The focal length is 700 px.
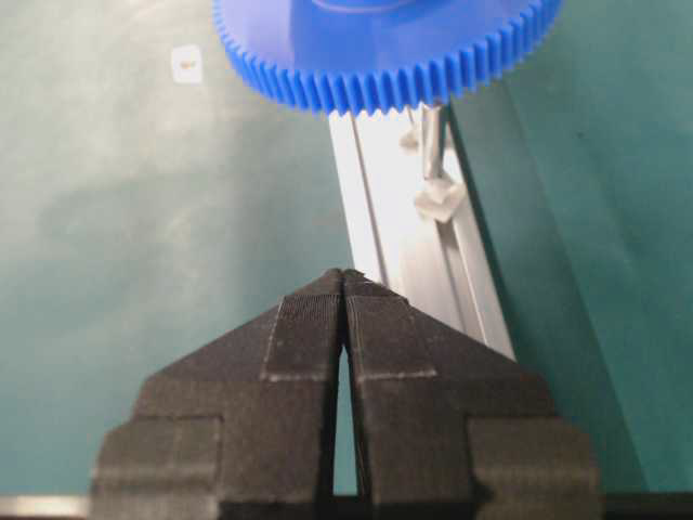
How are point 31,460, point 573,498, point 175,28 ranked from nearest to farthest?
point 573,498, point 31,460, point 175,28

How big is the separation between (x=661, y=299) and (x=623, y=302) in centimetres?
1.7

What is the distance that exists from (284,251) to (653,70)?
0.753 ft

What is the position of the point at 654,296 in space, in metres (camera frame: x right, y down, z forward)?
(0.145, 0.012, 0.326)

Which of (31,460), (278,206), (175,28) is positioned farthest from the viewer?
(175,28)

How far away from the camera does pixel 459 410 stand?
8.6cm

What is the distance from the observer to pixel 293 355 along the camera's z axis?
0.104 metres

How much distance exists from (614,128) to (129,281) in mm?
266

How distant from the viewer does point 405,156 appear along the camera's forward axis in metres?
0.352

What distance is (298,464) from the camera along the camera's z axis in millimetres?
80

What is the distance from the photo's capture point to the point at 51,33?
1.493 feet

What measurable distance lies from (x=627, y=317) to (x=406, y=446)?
0.885 feet

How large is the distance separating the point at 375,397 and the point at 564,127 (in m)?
0.322

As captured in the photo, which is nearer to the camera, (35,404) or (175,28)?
(35,404)

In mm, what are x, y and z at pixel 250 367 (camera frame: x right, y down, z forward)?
(-13, 14, 99)

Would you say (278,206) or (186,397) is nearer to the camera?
(186,397)

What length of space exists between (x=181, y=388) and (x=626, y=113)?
35.1cm

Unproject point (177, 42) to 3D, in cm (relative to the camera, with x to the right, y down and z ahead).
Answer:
(-10.3, -14.2, 43.9)

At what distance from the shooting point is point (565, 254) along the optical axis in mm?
341

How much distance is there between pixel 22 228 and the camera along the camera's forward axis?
38.0 cm

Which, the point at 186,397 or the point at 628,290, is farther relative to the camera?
the point at 628,290

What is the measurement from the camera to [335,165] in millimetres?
379

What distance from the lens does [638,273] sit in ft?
1.089
